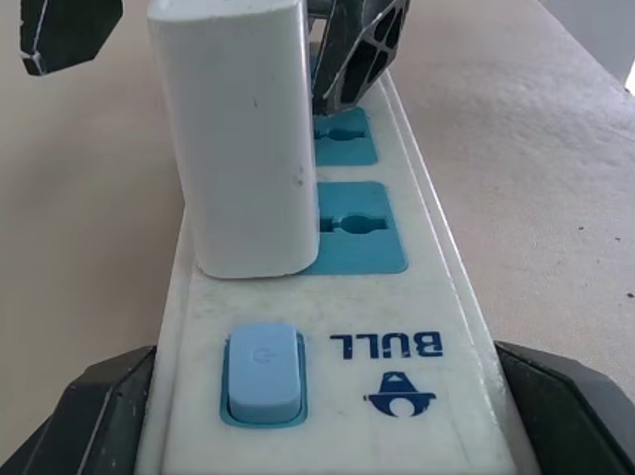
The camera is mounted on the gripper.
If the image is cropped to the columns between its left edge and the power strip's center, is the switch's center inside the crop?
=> yes
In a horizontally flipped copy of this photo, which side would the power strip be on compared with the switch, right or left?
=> left
